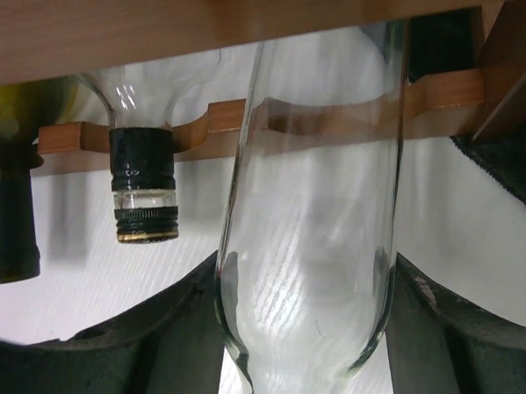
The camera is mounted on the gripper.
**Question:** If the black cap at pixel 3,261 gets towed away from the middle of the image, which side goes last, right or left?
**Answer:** Right

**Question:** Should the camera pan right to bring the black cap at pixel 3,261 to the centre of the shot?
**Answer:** No

